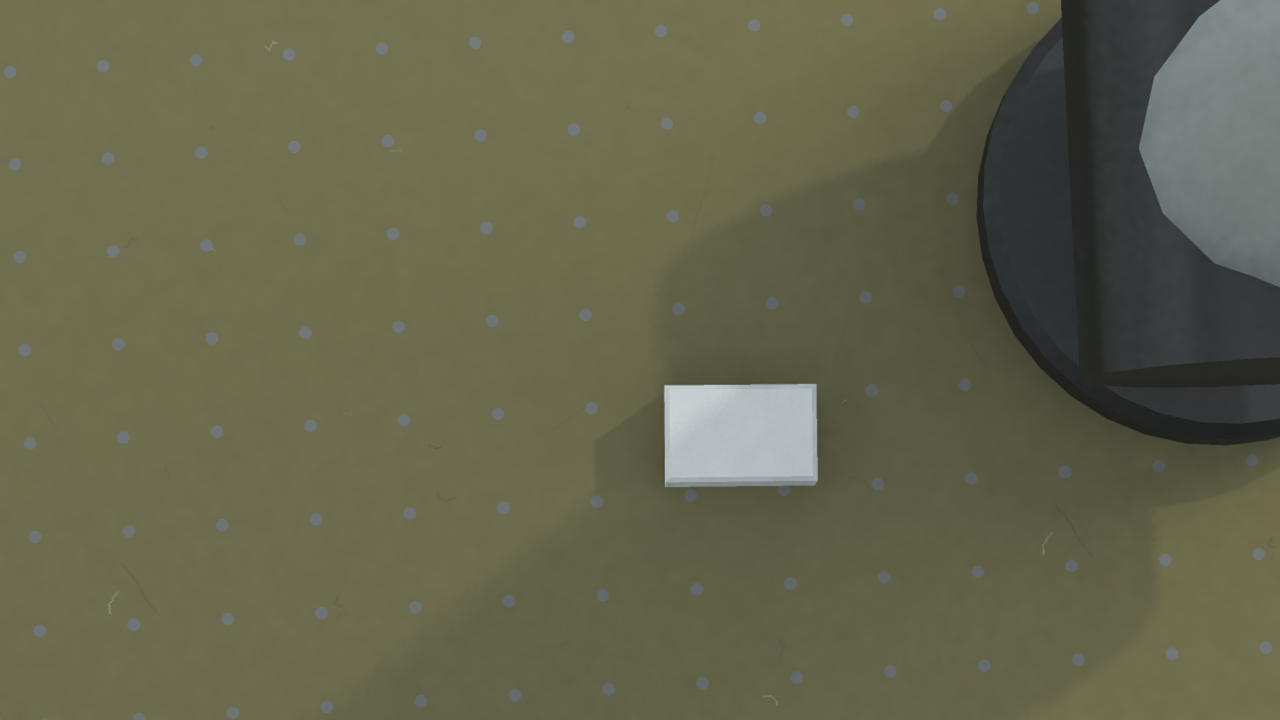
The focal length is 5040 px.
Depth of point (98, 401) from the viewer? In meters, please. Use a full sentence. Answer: The depth of point (98, 401) is 1.40 m.
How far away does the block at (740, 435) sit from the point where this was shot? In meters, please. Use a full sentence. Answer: Judging by eye, the block at (740, 435) is 1.37 m from the camera.
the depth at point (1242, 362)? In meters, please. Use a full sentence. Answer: In camera coordinates, point (1242, 362) has a depth of 1.23 m.
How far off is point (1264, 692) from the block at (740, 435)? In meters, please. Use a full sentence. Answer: Measured point to point, the block at (740, 435) and point (1264, 692) are 0.16 m apart.
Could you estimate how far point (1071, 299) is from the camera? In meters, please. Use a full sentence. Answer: Relative to the camera, point (1071, 299) sits at a depth of 1.36 m.
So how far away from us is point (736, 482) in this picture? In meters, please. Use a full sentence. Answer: Looking through the camera, point (736, 482) is about 1.37 m away.
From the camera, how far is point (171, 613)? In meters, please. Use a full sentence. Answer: The depth of point (171, 613) is 1.39 m.
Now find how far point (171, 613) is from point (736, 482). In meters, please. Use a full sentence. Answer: Taking depth into account, point (736, 482) and point (171, 613) are 0.16 m apart.
